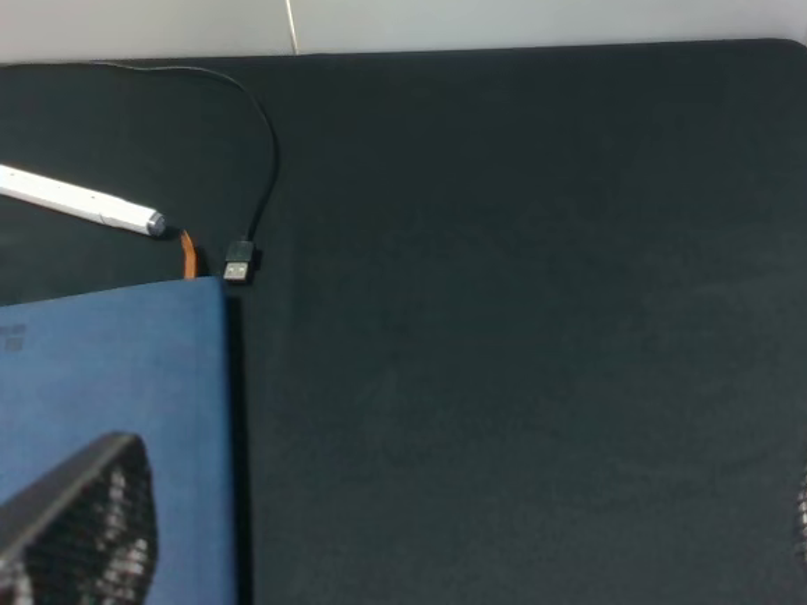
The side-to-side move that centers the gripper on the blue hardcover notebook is 16 cm left.
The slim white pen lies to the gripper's left.
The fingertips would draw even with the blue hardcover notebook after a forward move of 26 cm.
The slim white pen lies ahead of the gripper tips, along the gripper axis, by 37 cm.
